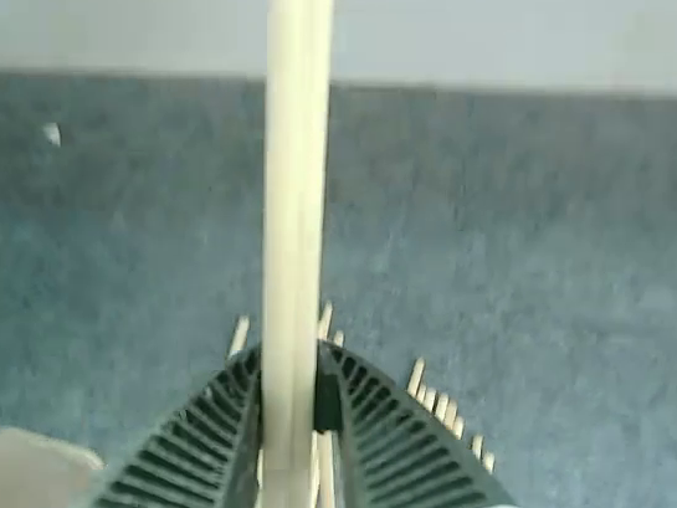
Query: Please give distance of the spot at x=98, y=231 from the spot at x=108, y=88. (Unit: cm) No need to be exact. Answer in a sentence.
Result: The segment joining the spot at x=98, y=231 and the spot at x=108, y=88 has a length of 11 centimetres.
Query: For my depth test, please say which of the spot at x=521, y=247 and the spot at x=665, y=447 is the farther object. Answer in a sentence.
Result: Between the spot at x=521, y=247 and the spot at x=665, y=447, the more distant from the lens is the spot at x=521, y=247.
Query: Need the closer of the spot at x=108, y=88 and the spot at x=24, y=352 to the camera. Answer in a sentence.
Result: Between the spot at x=108, y=88 and the spot at x=24, y=352, the lens is nearest to the spot at x=24, y=352.
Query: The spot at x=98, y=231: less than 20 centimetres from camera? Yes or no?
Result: No
